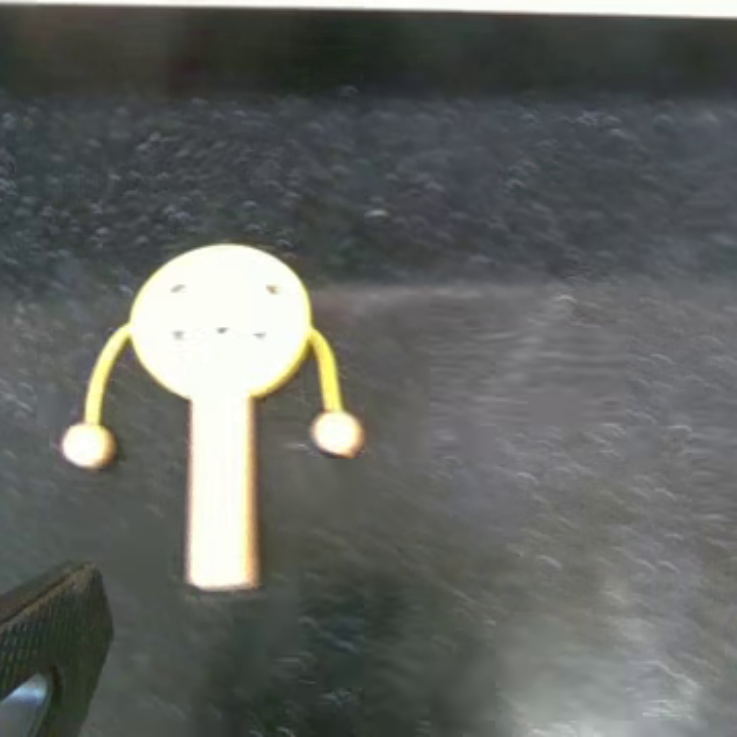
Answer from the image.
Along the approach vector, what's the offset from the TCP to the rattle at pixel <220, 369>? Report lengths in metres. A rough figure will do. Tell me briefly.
0.10 metres or so.
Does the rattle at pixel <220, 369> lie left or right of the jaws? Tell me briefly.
I'd say left.
